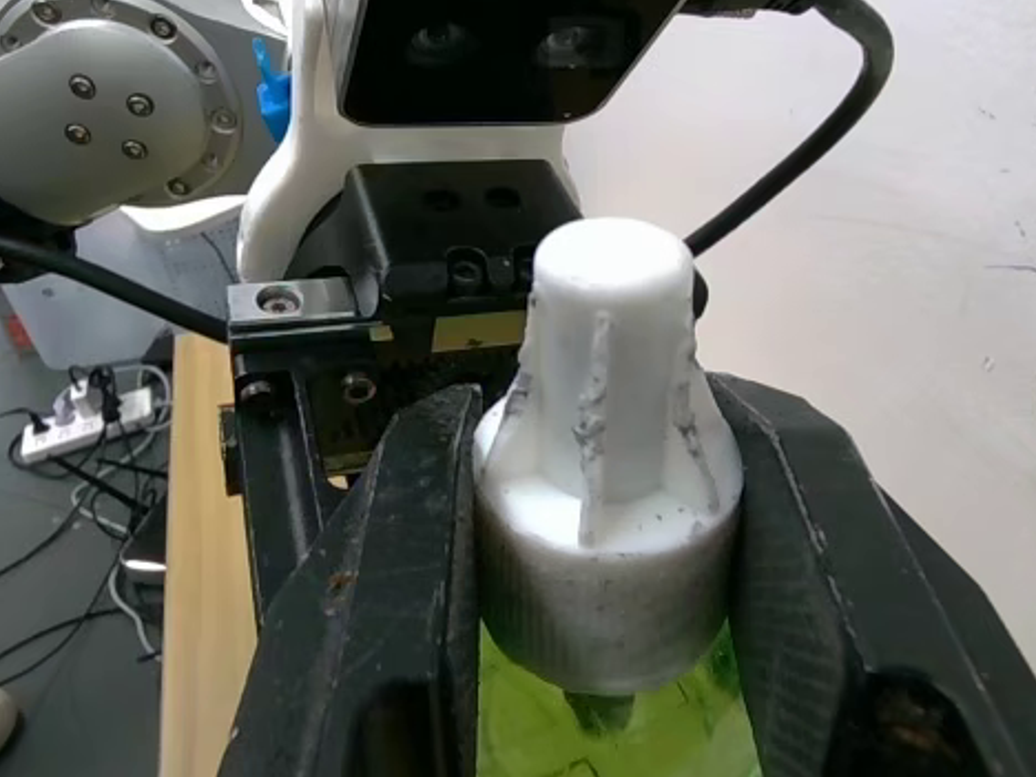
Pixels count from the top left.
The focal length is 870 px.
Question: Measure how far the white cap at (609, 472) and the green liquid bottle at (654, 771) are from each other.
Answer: about 1.5 inches

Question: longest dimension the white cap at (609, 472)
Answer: about 1.8 inches

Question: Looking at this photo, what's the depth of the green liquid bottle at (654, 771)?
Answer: about 3.6 inches

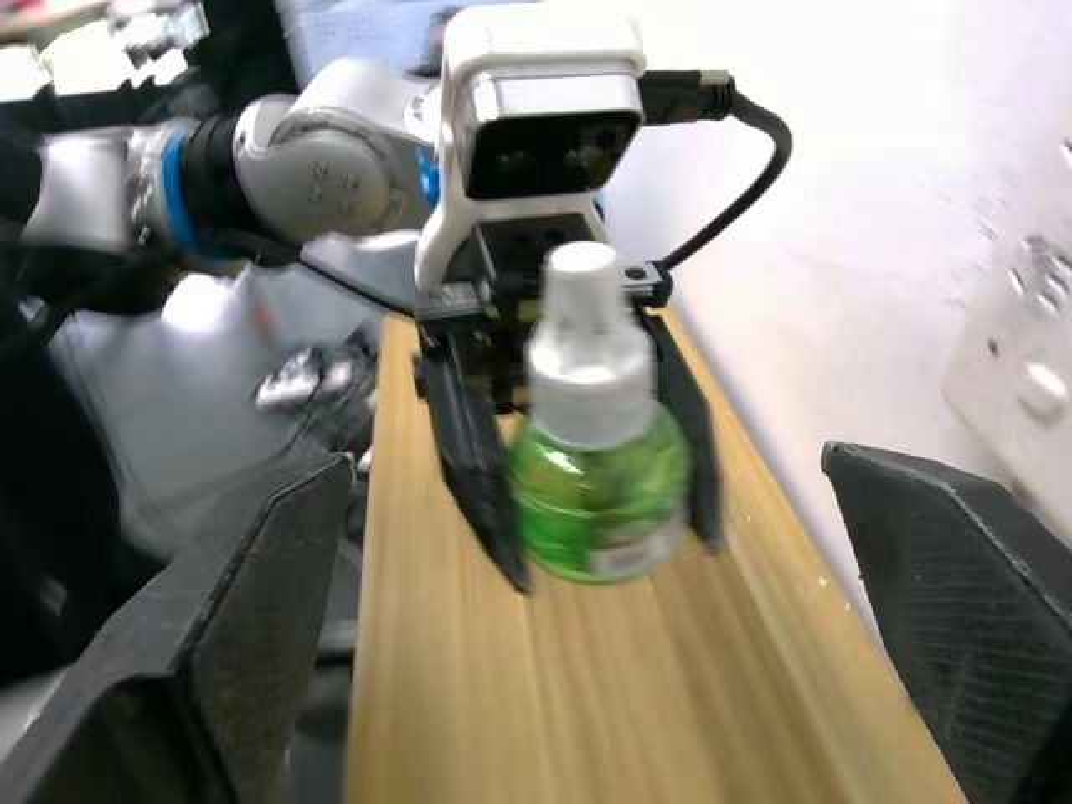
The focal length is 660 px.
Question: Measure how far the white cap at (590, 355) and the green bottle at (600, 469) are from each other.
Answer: about 1.1 inches

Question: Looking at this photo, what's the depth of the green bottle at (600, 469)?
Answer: about 5.8 inches

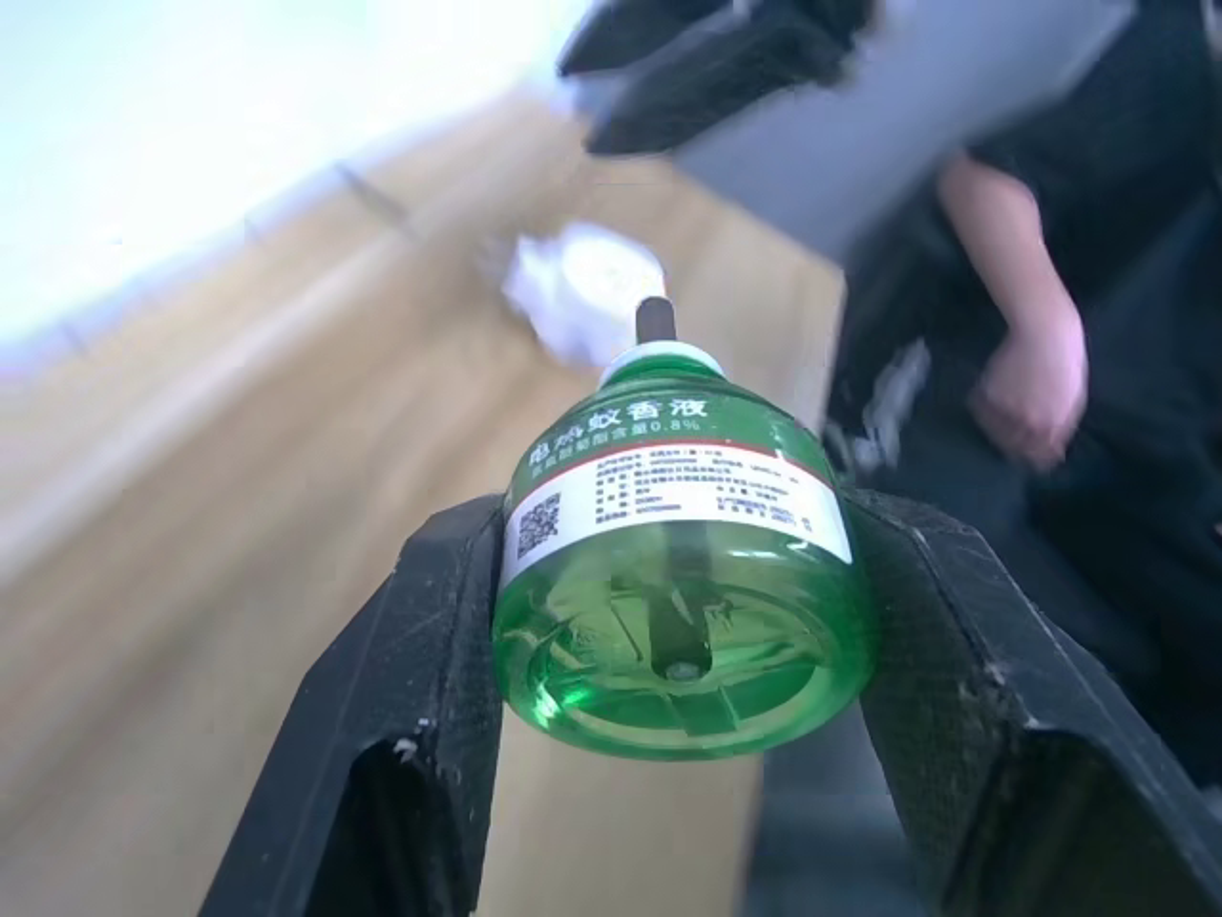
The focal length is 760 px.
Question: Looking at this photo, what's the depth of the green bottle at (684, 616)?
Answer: about 2.9 inches

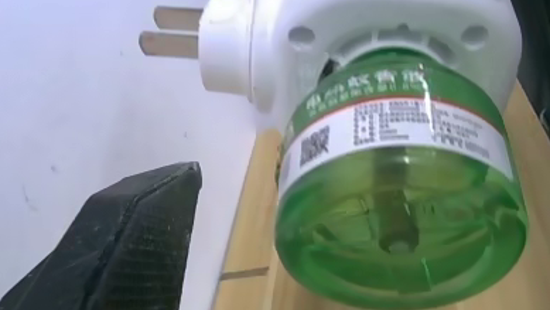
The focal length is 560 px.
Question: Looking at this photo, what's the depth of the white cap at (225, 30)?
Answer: about 4.8 inches

